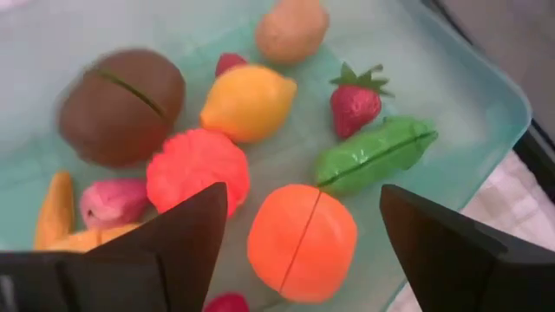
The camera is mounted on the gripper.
Tell me whether the brown kiwi at <120, 109> is left or right of the end effector.
a) right
b) left
Answer: b)
Checking: how far is the brown kiwi at <120, 109> from my camera right now?
a) 5.0 inches
b) 3.0 inches
Answer: a)
What's the offset between my fingertips and the lemon at <251, 94>, per axis of my own frame?
a) 0.9 inches to the left, then 1.3 inches up, then 2.2 inches forward
b) 0.9 inches to the left, then 1.3 inches down, then 2.2 inches forward
c) 0.9 inches to the right, then 1.3 inches down, then 2.2 inches forward
d) 0.9 inches to the right, then 1.3 inches up, then 2.2 inches forward
Answer: a)
How should the TCP move vertically in its camera image, up or down, to point straight at the brown kiwi at <120, 109>?
a) down
b) up
Answer: b)
How far away from the viewer does the orange at <301, 243> sit?
a) 9.4 inches
b) 4.6 inches
Answer: b)
Teleop question: on the wrist feed, do I drive up or down to aim at the orange at <301, 243>?
a) up
b) down
Answer: b)
